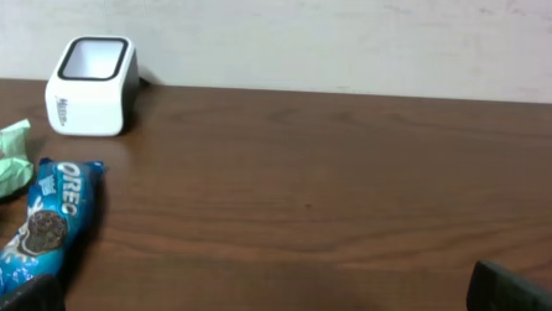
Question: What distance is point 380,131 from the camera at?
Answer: about 51.1cm

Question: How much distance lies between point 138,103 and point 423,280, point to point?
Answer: about 42.1cm

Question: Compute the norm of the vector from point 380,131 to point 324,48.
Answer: about 14.8cm

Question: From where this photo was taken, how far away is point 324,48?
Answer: about 57.0cm

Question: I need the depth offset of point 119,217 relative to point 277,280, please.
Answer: about 4.9cm

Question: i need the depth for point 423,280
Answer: about 31.1cm

